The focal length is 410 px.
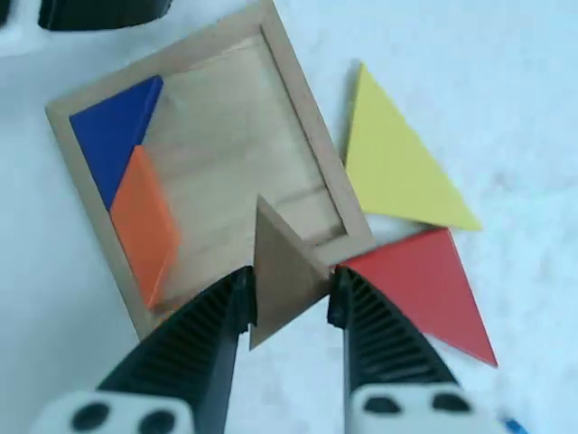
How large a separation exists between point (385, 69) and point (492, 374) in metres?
0.155

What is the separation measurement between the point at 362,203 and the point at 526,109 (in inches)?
3.55

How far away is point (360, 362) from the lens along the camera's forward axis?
0.295 feet

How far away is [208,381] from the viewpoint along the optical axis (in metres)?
0.084

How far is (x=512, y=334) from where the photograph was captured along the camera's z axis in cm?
19.6

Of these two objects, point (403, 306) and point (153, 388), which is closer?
point (153, 388)

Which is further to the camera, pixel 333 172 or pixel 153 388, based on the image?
pixel 333 172

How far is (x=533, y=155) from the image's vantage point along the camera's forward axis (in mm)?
195

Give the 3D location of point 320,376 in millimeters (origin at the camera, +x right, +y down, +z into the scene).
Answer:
(11, 77, 199)

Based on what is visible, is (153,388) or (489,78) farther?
(489,78)

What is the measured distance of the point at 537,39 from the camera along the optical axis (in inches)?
7.60

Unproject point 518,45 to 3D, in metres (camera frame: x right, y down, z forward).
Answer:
(0.105, -0.081, 0.193)

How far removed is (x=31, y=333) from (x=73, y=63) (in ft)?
0.442

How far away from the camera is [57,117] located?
0.197 meters

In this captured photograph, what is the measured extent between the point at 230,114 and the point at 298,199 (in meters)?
0.052

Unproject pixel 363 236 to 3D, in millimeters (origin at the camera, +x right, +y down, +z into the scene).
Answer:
(32, 9, 197)

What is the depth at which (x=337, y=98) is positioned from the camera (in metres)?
0.197

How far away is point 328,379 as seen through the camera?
0.199 meters

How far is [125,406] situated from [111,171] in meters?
0.148

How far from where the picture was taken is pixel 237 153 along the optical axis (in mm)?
197

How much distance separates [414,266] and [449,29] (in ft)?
0.372
